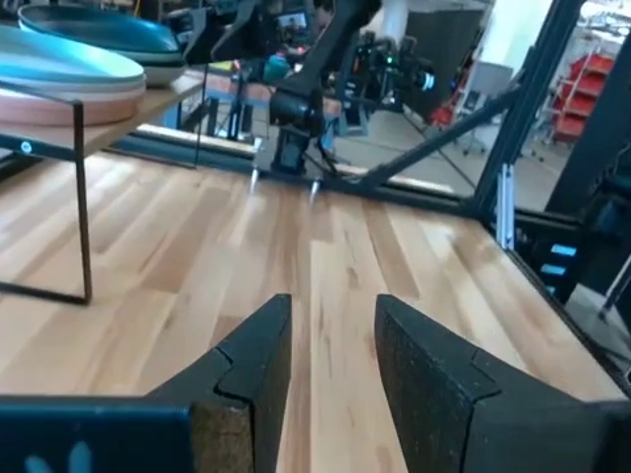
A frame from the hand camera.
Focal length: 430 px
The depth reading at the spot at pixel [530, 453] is 5 cm.
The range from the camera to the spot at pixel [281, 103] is 70 cm.
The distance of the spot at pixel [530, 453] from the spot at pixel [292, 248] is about 50 cm.
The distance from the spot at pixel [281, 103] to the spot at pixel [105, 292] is 44 cm.
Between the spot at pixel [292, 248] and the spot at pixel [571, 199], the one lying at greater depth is the spot at pixel [571, 199].
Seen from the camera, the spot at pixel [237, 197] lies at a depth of 65 cm.
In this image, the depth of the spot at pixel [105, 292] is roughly 39 cm.
